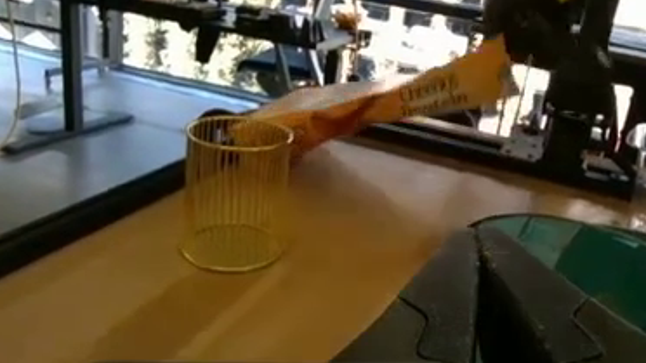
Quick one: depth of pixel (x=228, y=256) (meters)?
The depth is 0.456 meters.
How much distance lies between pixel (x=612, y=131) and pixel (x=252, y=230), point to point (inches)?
Somewhere around 21.7 inches.
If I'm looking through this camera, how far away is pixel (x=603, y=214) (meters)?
Pixel (x=603, y=214) sits about 0.624 meters away.
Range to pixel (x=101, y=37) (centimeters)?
I'd estimate 426.6 centimeters.
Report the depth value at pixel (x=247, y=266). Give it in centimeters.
Roughly 46.2 centimeters from the viewpoint.
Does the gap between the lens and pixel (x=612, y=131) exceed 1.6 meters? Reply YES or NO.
NO
